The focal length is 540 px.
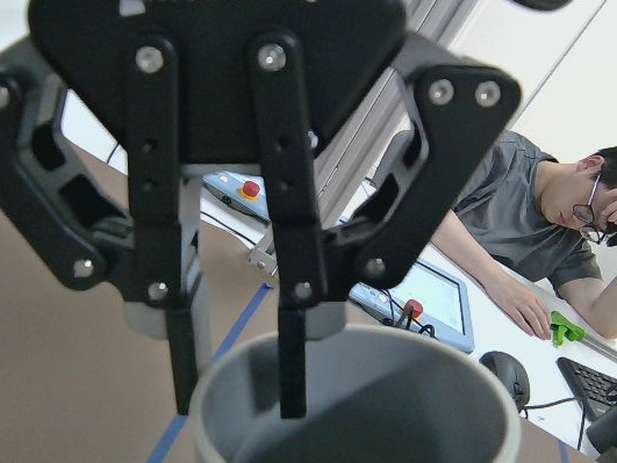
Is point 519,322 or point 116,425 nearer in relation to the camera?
point 116,425

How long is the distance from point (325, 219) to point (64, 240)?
46.4cm

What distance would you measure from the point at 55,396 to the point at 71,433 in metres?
0.03

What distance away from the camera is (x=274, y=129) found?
122 mm

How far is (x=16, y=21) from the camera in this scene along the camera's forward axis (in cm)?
109.4

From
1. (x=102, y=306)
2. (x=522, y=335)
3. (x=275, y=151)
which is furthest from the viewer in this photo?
(x=522, y=335)

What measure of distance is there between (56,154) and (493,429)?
138 millimetres

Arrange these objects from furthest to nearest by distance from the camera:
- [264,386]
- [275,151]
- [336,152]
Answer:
[336,152] → [264,386] → [275,151]

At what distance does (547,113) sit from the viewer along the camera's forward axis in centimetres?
228.6

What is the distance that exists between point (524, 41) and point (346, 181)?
77.53 inches

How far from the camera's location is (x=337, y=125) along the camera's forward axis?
12.9 cm

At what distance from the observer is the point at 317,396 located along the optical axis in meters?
0.19

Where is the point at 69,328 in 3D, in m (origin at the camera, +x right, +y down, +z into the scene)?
(-0.197, 0.080, 0.443)

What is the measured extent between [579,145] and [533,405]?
177.5cm

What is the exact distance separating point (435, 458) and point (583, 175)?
117.1cm

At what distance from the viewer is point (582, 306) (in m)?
1.31

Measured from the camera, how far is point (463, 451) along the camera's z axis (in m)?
0.17

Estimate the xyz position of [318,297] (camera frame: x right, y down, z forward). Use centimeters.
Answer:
(0.3, 1.7, 14.0)

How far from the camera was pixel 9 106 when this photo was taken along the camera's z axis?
0.391 ft

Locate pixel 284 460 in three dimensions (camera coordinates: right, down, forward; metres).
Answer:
(-0.008, 0.078, 0.185)

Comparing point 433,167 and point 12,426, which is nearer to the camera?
point 433,167

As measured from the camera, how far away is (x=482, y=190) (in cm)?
127.3

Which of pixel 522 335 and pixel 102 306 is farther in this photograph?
pixel 522 335
